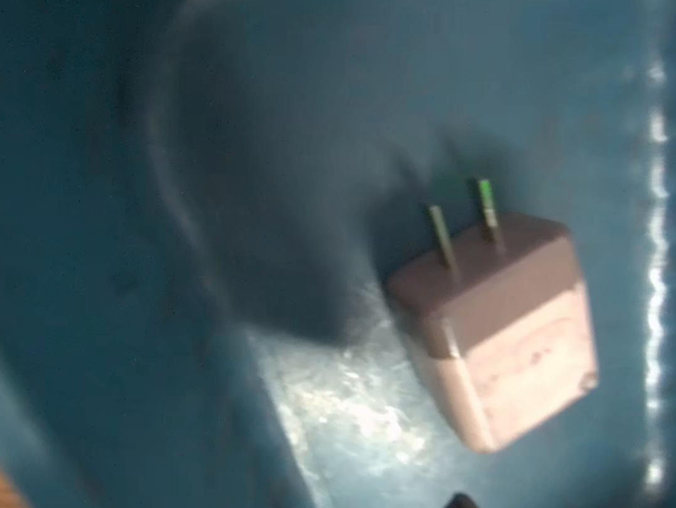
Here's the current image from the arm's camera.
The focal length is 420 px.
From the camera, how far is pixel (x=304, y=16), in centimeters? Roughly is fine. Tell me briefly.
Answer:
The distance between the lens and pixel (x=304, y=16) is 8 cm.
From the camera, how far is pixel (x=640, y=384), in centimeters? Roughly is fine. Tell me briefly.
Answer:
The distance between the lens and pixel (x=640, y=384) is 15 cm.
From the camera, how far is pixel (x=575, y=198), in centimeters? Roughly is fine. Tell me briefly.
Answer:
The distance between the lens and pixel (x=575, y=198) is 11 cm.
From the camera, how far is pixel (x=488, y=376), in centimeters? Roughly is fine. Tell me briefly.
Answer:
The distance between the lens and pixel (x=488, y=376) is 10 cm.
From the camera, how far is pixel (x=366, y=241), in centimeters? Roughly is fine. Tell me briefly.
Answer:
The distance between the lens and pixel (x=366, y=241) is 10 cm.
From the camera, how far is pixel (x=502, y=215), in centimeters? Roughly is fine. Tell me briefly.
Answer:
The distance between the lens and pixel (x=502, y=215) is 10 cm.
